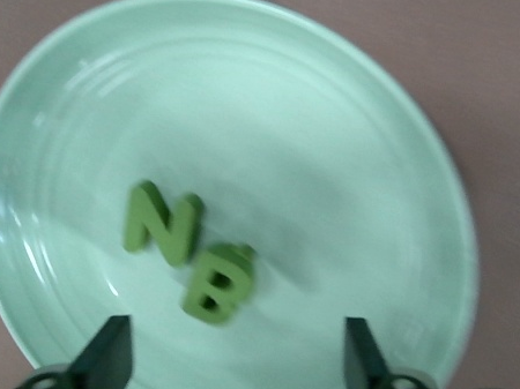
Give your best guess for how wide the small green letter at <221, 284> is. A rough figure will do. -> Approximately 2 centimeters.
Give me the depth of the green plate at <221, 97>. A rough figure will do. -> Approximately 17 centimeters.
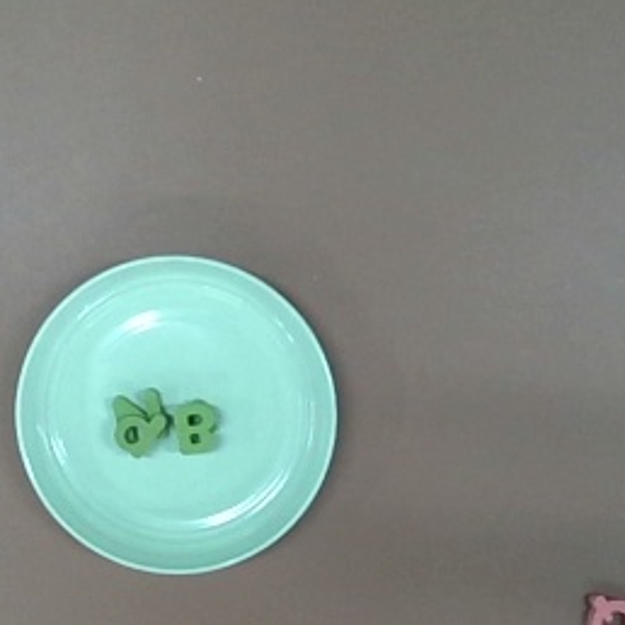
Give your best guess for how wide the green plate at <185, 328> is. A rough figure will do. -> Approximately 20 centimeters.
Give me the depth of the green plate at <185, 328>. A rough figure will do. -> Approximately 60 centimeters.
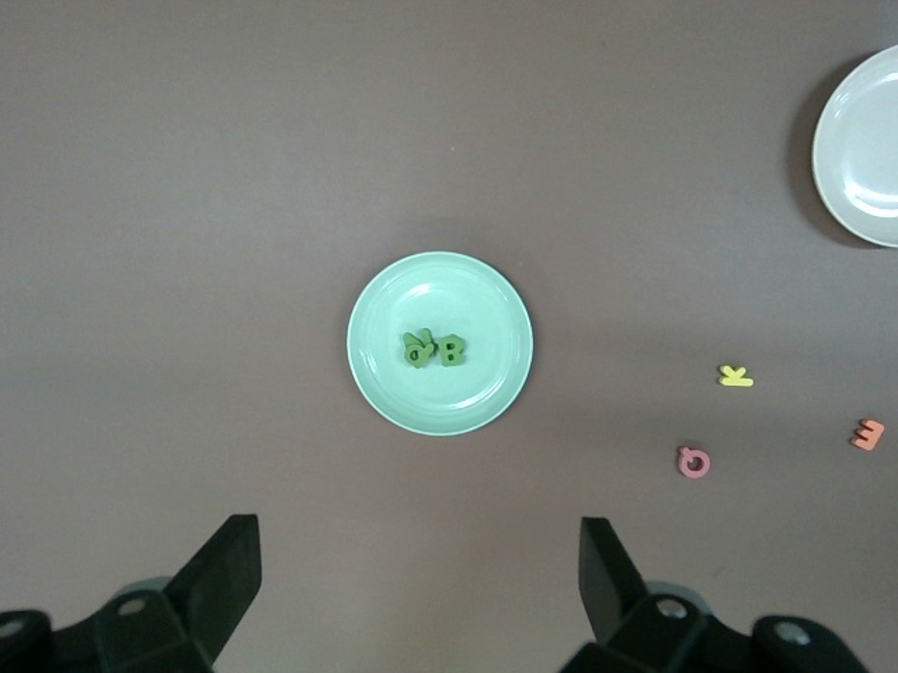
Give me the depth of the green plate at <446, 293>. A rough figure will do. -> Approximately 60 centimeters.
